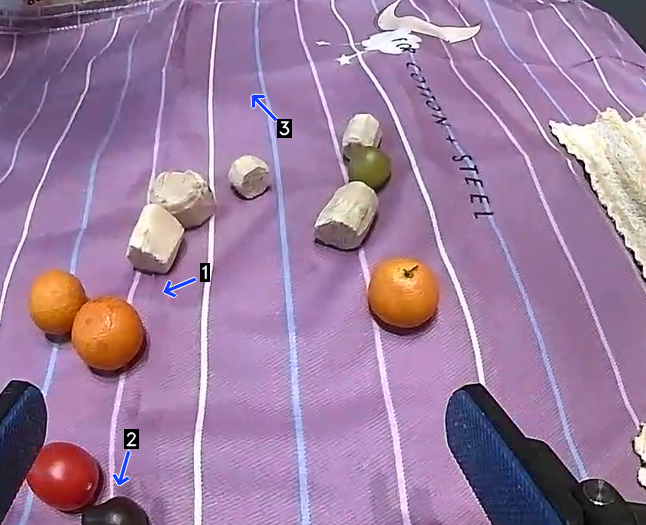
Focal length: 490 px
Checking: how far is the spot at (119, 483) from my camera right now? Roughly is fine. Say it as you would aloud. Nineteen centimetres
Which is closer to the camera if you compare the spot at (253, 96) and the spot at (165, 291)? The spot at (165, 291)
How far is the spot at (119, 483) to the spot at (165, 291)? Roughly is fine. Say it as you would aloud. Eleven centimetres
